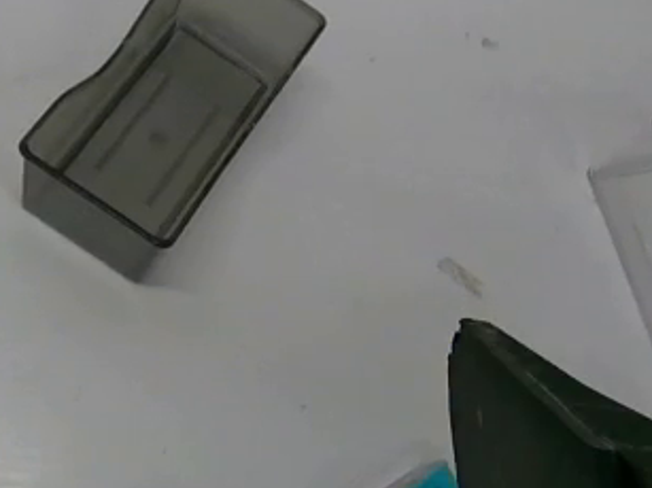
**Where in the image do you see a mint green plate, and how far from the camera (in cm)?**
not in frame

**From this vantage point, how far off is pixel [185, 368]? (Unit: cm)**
40.6

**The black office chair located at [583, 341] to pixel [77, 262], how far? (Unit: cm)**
no black office chair in view

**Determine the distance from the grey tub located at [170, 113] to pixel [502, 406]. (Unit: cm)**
36.2

